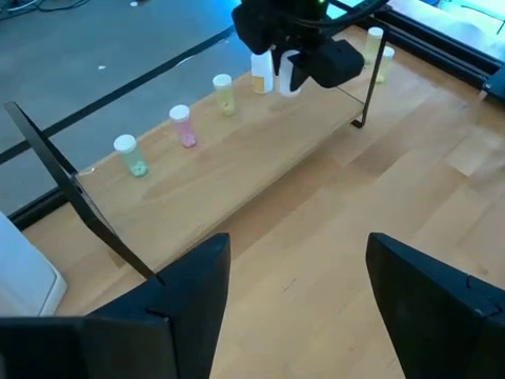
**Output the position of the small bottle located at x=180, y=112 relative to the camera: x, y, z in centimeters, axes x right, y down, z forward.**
(-11.5, -10.8, 45.5)

